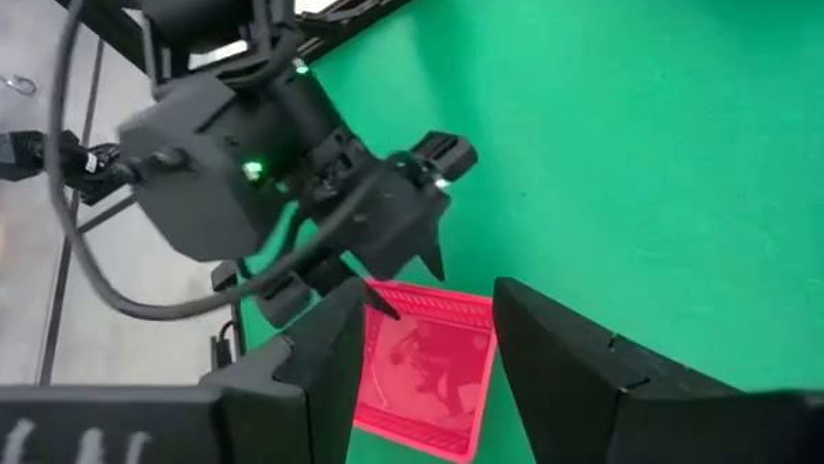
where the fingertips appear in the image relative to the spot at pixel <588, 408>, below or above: above
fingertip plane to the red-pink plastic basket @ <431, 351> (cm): 23.1
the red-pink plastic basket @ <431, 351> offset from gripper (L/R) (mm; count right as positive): +28
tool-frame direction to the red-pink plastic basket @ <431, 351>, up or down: down
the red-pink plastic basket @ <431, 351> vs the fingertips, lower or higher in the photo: lower
